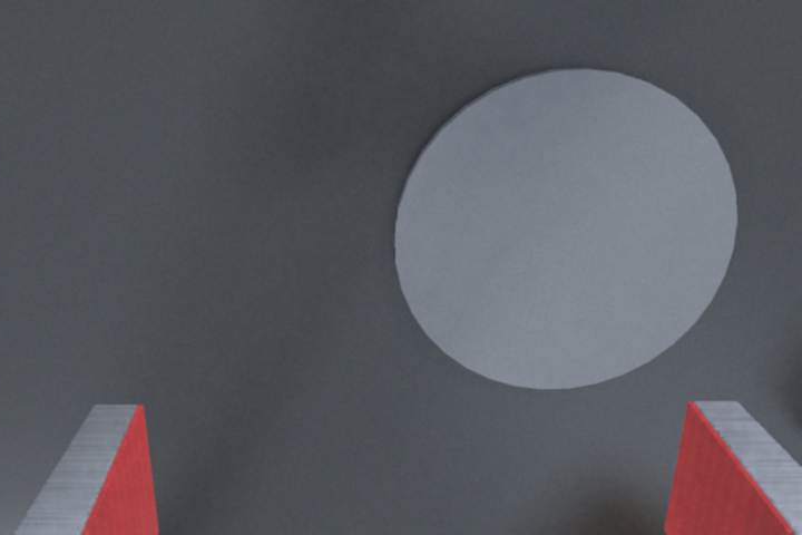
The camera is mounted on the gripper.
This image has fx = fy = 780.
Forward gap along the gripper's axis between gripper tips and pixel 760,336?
About 11.2 centimeters.

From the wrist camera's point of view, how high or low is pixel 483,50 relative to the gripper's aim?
Up by 4.5 centimeters.

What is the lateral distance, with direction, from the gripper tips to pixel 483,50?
Right by 2.7 centimeters.

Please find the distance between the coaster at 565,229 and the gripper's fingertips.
About 12.2 centimeters.

